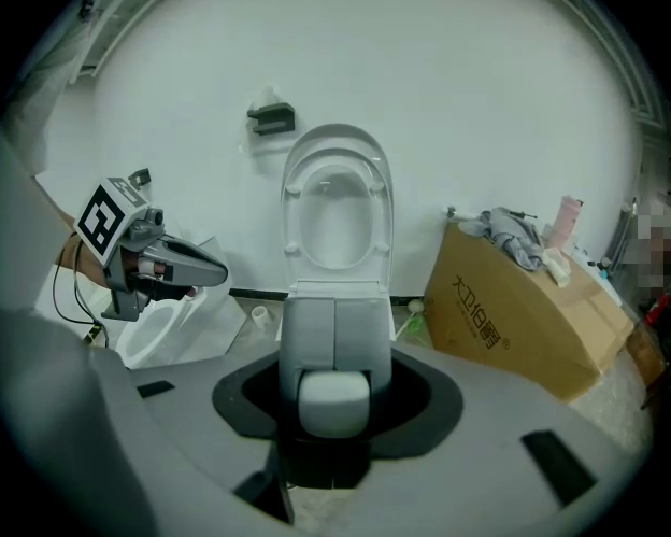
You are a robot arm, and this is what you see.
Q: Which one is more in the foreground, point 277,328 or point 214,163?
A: point 214,163
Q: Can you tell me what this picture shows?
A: A fisheye view of a room with a white toilet with its lid raised against a pale wall, a cardboard box with things on top to the right, and a hand-held gripper with a black-and-white marker on the left.
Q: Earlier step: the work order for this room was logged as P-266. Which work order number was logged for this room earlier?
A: The work order was logged as P-266.
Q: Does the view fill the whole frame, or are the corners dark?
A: The corners are dark, as the wide, curved fisheye view doesn't fill the whole frame.
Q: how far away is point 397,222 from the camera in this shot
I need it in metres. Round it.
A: 0.74 m
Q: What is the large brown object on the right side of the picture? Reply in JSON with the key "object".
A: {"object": "cardboard box"}
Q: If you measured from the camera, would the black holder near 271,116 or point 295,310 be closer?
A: point 295,310
